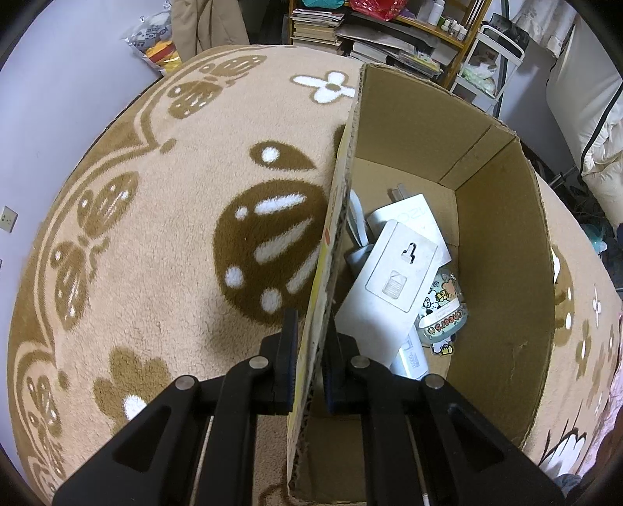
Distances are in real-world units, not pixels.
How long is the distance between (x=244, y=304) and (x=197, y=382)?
11.1 cm

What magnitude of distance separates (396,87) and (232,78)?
269mm

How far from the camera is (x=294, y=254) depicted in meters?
0.192

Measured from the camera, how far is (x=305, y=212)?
203 mm

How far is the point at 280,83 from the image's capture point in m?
0.265

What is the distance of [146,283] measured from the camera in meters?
0.175

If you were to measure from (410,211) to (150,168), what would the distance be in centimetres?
26.5

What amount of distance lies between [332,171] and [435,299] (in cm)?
14.7

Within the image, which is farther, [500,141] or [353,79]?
[353,79]

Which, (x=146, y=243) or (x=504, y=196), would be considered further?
(x=146, y=243)

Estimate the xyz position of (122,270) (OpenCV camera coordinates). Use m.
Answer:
(-0.174, 0.015, 0.177)

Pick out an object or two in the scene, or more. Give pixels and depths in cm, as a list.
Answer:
- white charger (409, 214): 17.9 cm
- brown-and-beige blanket (175, 233): 19.0 cm
- cartoon-printed pouch (444, 311): 16.3 cm
- open cardboard box (502, 241): 14.8 cm
- white power strip (389, 288): 14.9 cm

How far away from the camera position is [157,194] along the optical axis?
201 mm

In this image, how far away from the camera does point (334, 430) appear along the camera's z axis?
0.149 m

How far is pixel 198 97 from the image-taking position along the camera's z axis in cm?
25.9

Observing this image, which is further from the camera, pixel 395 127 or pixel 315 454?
pixel 395 127

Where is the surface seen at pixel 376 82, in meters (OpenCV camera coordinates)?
(0.048, -0.122, 0.133)

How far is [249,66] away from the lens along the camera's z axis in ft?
0.946
